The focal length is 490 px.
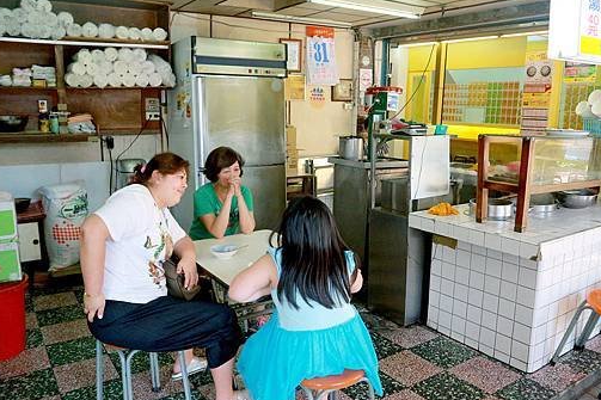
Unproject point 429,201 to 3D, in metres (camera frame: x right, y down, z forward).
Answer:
(0.94, 0.01, 3.51)

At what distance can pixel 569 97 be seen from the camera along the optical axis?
4861mm

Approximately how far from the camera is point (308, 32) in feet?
18.8

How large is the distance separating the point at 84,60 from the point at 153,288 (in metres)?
2.96

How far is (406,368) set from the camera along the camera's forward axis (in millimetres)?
2971

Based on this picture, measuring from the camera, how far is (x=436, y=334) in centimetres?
340

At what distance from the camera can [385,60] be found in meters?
6.16

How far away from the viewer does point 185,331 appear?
2232mm

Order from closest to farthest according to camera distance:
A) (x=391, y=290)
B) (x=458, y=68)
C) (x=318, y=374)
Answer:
(x=318, y=374), (x=391, y=290), (x=458, y=68)

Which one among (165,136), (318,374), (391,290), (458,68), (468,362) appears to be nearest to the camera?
(318,374)

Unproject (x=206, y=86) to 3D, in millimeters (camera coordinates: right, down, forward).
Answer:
(-873, -1054, 4555)

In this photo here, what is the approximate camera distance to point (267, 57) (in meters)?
4.82

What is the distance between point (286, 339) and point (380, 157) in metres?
2.58

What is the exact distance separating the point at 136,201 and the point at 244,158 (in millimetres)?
2735

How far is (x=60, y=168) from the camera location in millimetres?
4779

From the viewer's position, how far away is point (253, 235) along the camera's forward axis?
3.14m

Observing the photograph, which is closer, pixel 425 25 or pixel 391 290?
pixel 391 290

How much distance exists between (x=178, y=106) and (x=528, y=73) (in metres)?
3.58

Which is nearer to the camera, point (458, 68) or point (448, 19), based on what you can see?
point (448, 19)

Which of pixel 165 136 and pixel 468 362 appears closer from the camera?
pixel 468 362

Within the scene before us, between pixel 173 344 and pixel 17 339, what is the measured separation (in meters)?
1.49

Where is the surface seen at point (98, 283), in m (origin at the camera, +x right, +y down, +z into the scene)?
(-0.84, 0.35, 2.09)

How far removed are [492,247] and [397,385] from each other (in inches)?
37.9
